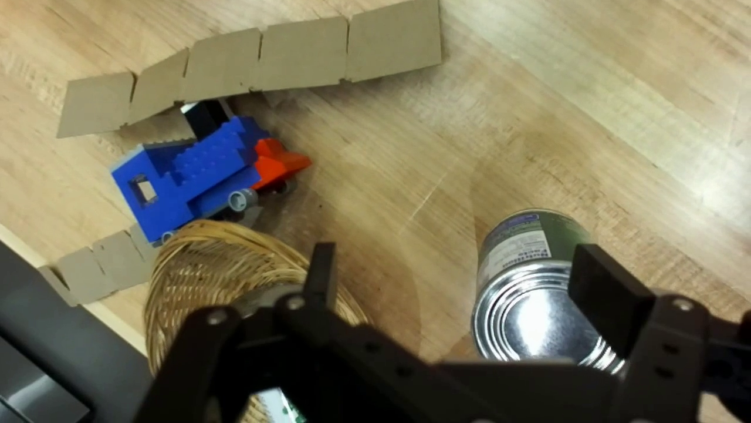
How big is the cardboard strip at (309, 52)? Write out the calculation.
True size ≈ 5.0 cm
Endpoints: (260, 57), (346, 50)
Size in pixels = √((346 − 260)² + (57 − 50)²) = 86 px
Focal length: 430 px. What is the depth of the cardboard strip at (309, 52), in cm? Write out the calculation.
Depth = focal length × true size ÷ size in pixels = 430 × 5.0 ÷ 86 = 25.0 cm
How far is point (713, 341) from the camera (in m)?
0.108
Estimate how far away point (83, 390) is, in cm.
208.9
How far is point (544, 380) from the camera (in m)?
0.089
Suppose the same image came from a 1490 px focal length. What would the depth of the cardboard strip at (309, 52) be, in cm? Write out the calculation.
Depth = focal length × true size ÷ size in pixels = 1490 × 5.0 ÷ 86 = 86.6 cm
